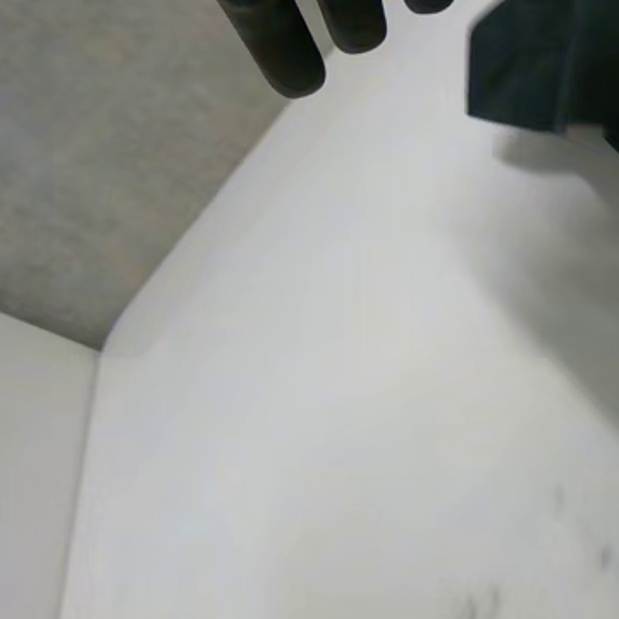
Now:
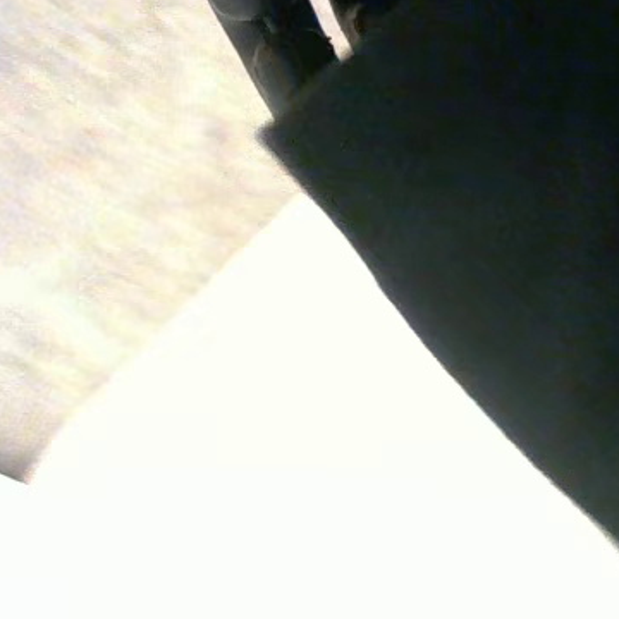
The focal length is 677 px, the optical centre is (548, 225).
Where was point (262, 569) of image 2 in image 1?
[353, 365]
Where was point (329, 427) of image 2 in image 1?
[397, 240]
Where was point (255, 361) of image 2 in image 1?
[309, 205]
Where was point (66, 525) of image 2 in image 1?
[152, 372]
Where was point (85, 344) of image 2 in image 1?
[135, 219]
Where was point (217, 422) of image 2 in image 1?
[281, 261]
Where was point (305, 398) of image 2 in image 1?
[367, 222]
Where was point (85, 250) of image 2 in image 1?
[121, 123]
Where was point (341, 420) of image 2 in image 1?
[409, 232]
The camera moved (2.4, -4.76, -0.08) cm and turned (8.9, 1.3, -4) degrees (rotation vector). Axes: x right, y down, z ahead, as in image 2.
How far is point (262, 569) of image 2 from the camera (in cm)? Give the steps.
In image 1: (353, 365)
Lens distortion: small
Without the rotation = (353, 365) rotated by (-8.9, -1.3, 4) degrees = (314, 465)
Parallax in y = 465 - 569 = -104 px
Pixels from centre = 465 - 225 = 240 px
Depth = (focal length × move down - pixels from centre × move ahead) / parallax = (677 × (-4.76) - 240 × (-0.08)) / (-104) = (-3222.52 - (-19.2)) / (-104) = -3203.32 / (-104) = 30.8 cm
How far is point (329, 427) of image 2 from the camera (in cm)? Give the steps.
In image 1: (397, 240)
Lens distortion: small
Without the rotation = (397, 240) rotated by (-8.9, -1.3, 4) degrees = (374, 335)
Parallax in y = 335 - 427 = -92 px
Pixels from centre = 335 - 225 = 110 px
Depth = (focal length × move down - pixels from centre × move ahead) / parallax = (677 × (-4.76) - 110 × (-0.08)) / (-92) = (-3222.52 - (-8.8)) / (-92) = -3213.72 / (-92) = 34.9 cm
